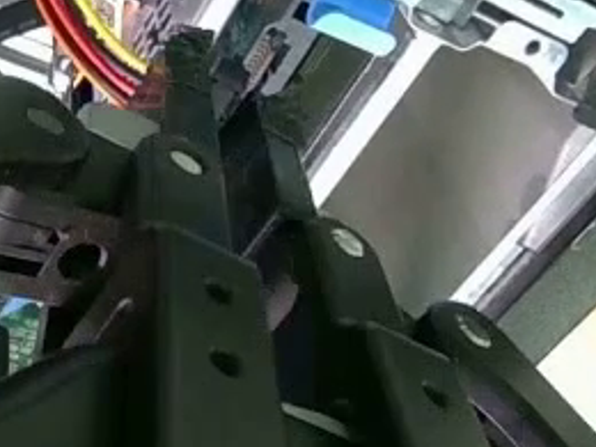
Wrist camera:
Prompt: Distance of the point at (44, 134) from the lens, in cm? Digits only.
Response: 10.4

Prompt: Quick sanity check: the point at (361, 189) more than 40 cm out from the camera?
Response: nope

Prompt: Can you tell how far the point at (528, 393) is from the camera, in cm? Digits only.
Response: 12.0

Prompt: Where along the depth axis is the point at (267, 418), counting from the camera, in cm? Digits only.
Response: 8.0

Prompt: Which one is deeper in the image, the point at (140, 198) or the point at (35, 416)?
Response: point at (140, 198)

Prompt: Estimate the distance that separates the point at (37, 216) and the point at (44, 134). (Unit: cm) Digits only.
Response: 1.0

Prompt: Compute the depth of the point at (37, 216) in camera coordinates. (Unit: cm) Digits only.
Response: 10.3

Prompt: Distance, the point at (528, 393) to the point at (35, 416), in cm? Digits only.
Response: 6.7

